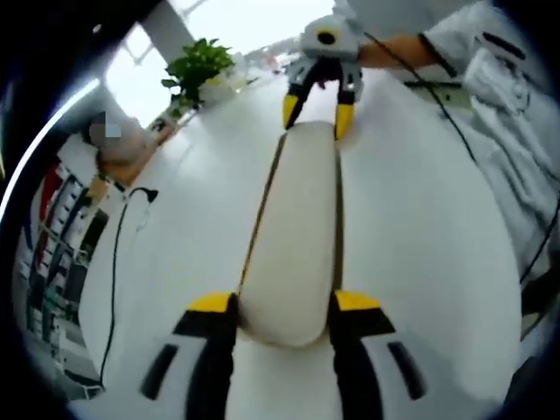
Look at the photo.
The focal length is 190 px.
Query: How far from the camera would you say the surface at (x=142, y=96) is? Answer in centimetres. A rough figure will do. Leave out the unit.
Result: 161
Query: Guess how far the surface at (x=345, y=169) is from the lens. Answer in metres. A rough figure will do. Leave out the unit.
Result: 0.19
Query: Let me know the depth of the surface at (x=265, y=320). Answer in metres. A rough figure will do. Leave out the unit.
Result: 0.09
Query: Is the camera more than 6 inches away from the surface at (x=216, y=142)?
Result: yes
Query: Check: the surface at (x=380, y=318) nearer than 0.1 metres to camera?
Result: yes
